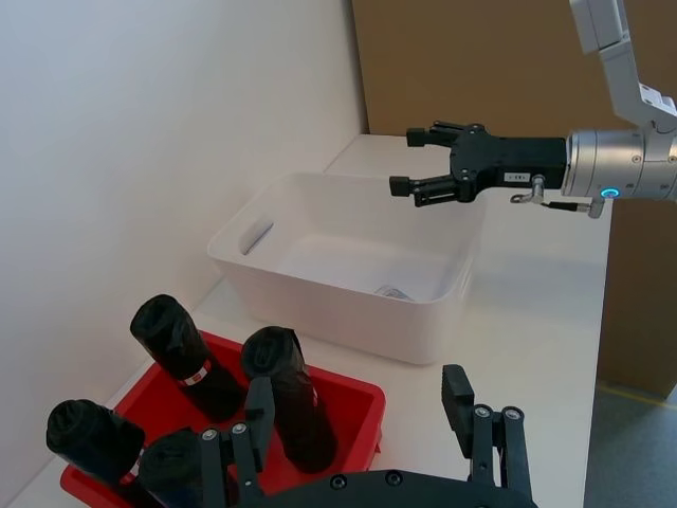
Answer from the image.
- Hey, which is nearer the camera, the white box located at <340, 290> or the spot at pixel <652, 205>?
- The white box located at <340, 290>, by the look of it.
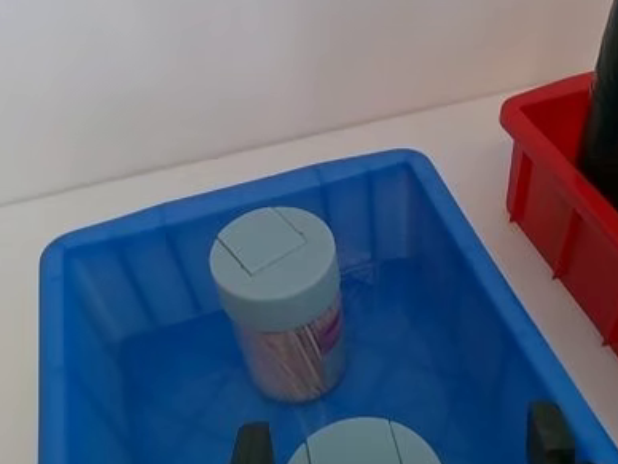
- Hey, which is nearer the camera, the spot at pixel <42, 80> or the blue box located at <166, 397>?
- The blue box located at <166, 397>, by the look of it.
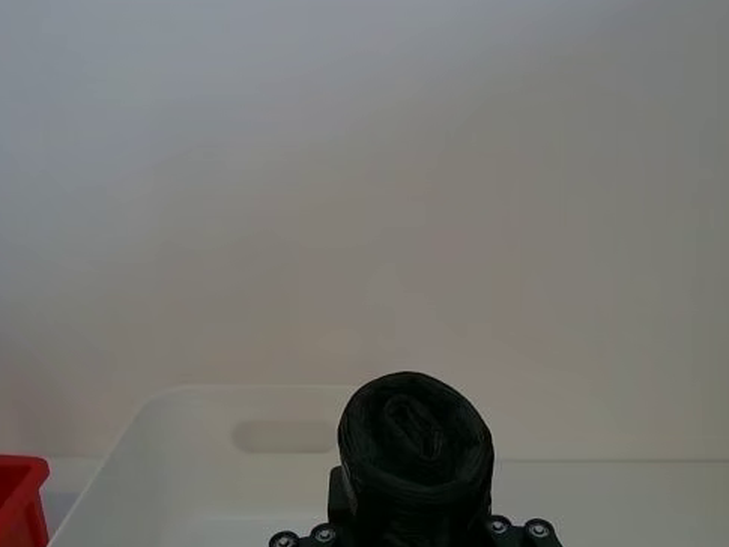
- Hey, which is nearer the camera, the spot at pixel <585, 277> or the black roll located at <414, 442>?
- The black roll located at <414, 442>, by the look of it.
